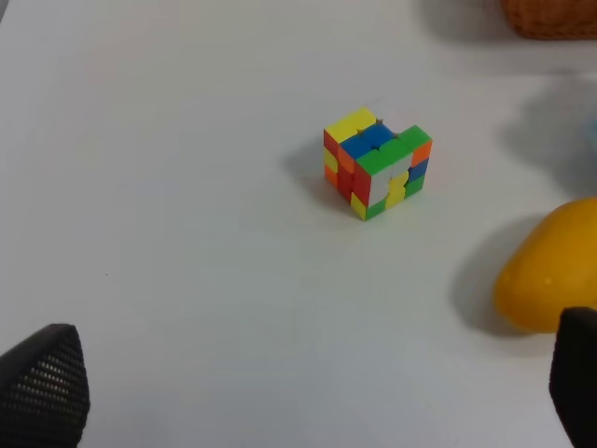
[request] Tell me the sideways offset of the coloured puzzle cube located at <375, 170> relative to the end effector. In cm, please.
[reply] Around 3.9 centimeters to the right.
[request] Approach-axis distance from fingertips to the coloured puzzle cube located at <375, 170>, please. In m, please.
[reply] The coloured puzzle cube located at <375, 170> is 0.193 meters ahead.
